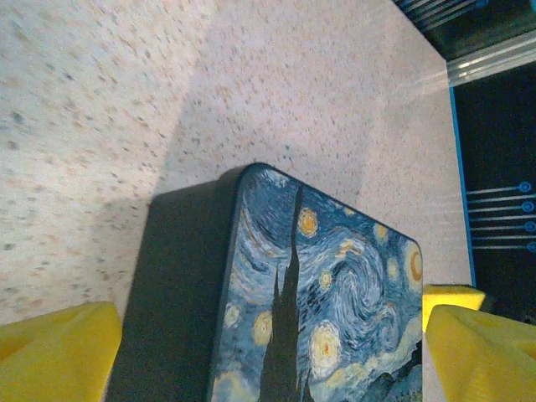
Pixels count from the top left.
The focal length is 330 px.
would the gripper's fingertips end up beyond the Starry Night tin seen at (274,295) after going 37 millimeters forward?
(a) Yes (b) No
Answer: (a) Yes
Holding the gripper in place, would the starry-night painting need a rightward shift to come in line with it?
(a) No (b) Yes
Answer: (a) No
Retreating from the starry-night painting: gripper down or up in the image?
(a) up (b) down
Answer: (a) up
